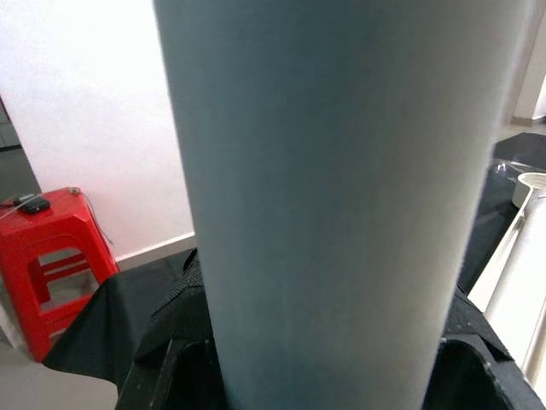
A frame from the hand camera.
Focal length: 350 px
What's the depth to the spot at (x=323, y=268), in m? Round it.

0.05m

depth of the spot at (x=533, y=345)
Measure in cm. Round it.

26cm

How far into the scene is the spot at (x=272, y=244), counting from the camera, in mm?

51mm

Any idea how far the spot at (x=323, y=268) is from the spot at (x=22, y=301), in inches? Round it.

48in

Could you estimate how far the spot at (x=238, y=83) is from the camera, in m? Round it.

0.04m

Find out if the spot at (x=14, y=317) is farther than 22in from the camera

yes

